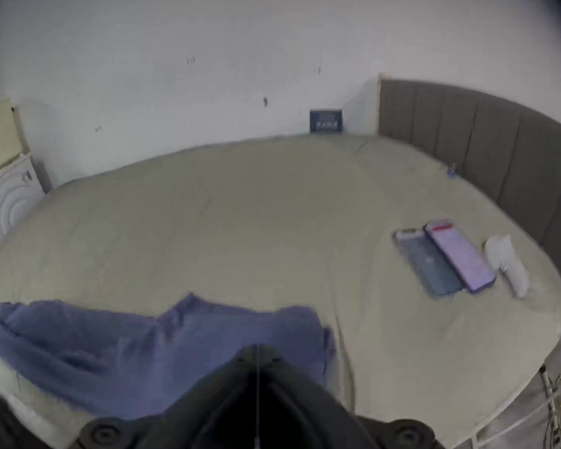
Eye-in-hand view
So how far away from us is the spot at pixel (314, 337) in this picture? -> about 20.8 cm
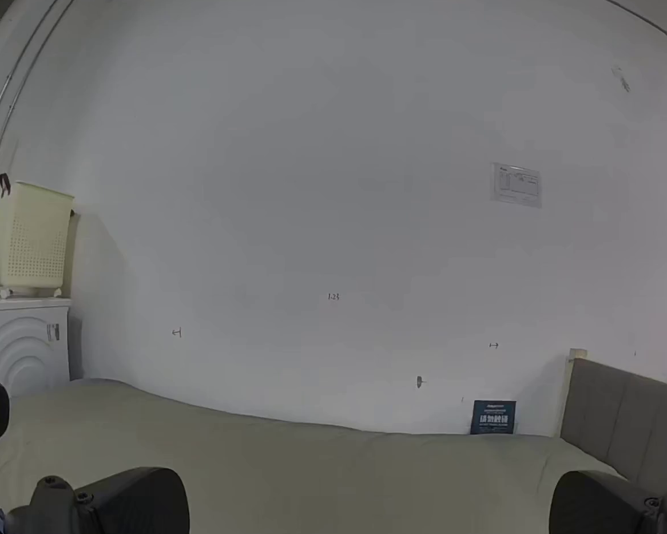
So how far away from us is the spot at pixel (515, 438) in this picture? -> about 91.8 cm
